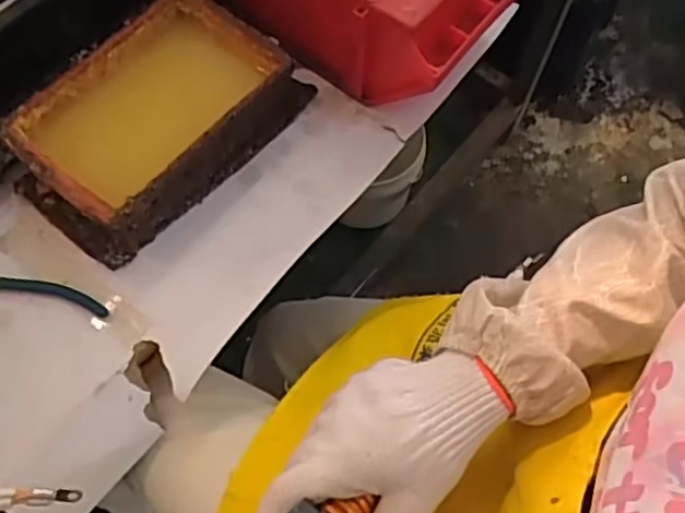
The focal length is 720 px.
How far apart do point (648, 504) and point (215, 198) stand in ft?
1.341

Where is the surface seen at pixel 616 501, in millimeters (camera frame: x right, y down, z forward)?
(108, 96, 293)

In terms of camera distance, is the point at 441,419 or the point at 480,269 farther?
the point at 480,269

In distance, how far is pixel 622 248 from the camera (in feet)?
1.421

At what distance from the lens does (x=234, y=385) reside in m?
0.614

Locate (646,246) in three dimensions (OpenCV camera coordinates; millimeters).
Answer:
(176, -6, 418)

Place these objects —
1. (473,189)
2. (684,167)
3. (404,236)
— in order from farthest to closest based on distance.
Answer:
(473,189)
(404,236)
(684,167)

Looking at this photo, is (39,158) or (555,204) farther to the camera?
(555,204)

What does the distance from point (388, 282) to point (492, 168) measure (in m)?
0.399

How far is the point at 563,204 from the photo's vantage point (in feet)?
5.006

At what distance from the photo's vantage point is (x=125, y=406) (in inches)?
21.15

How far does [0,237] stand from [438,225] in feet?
3.300

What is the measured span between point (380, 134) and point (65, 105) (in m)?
0.261

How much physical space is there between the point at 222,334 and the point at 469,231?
102.4cm

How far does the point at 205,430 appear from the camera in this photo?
56.1 cm

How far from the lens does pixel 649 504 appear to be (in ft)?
0.894

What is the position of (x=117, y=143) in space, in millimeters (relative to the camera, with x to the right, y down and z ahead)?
(-182, -92, 583)

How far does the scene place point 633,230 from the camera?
43.0cm

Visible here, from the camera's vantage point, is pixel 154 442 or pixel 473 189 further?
pixel 473 189

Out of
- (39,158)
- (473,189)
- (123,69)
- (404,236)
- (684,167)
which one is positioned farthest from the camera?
(473,189)

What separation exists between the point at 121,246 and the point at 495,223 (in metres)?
1.054

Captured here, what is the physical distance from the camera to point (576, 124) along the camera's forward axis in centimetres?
161.8

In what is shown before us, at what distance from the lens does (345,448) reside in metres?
0.409
